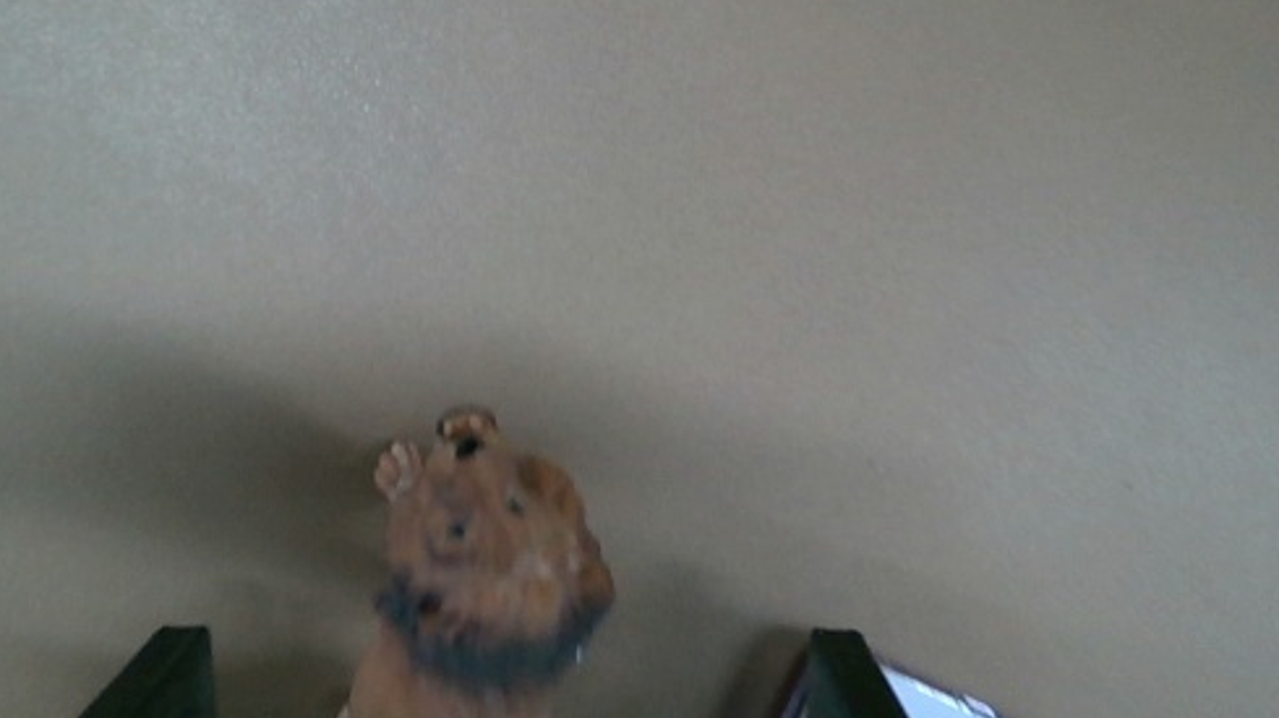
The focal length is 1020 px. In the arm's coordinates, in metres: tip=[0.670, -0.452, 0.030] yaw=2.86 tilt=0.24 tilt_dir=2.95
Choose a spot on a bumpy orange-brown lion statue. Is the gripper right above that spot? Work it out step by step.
Bumpy orange-brown lion statue: pixel (492, 609)
Spot straight below the gripper: (513, 652)
Gap right in the picture ≈ -0.007 m
Gap up in the picture ≈ 0.017 m
Picture right, in the arm's axes = (cos(yaw), sin(yaw)) = (cos(2.86), sin(2.86)) = (-0.961, 0.278)
Picture up, in the arm's axes = (-sin(yaw), cos(yaw)) = (-0.278, -0.961)
Move = gap right × picture right + gap up × picture up = -0.007 × (-0.961, 0.278) + 0.017 × (-0.278, -0.961) = (0.002, -0.018) m
Target = tip + move = (0.670, -0.452) + (0.002, -0.018) = (0.672, -0.470) m
Distance to move = √(0.002² + (-0.018)²) = 0.018 m
Lined up (within 0.02 m)? 0.018 < 0.02, so yes
